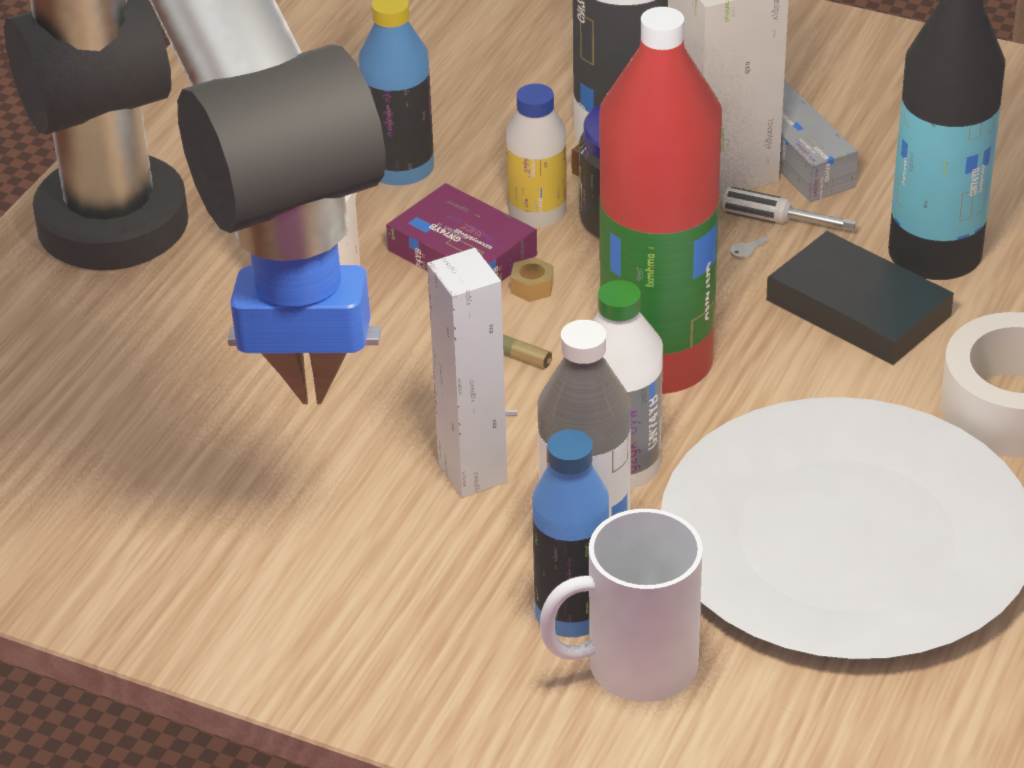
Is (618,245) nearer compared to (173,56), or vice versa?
(618,245)

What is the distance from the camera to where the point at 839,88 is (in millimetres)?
2308

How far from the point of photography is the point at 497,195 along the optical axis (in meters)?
2.202

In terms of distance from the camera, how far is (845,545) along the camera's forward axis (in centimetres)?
187.4

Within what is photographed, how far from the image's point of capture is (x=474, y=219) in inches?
83.91

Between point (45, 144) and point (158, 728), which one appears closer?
point (158, 728)

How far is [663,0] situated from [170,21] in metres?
0.575

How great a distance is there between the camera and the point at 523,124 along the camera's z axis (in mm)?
2113

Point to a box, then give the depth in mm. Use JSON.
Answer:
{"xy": [860, 297], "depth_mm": 2050}

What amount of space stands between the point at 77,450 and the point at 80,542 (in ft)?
0.328

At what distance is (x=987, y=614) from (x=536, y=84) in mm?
596

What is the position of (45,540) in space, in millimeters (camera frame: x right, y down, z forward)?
(-338, 113, 1902)

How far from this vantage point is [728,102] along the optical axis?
83.92 inches

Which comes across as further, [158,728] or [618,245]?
[158,728]

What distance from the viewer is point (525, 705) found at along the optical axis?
1.771 m

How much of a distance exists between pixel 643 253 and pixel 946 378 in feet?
0.816

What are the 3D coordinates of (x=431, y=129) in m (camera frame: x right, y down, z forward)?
(-0.068, -0.214, 2.206)

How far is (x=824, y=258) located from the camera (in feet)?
6.849
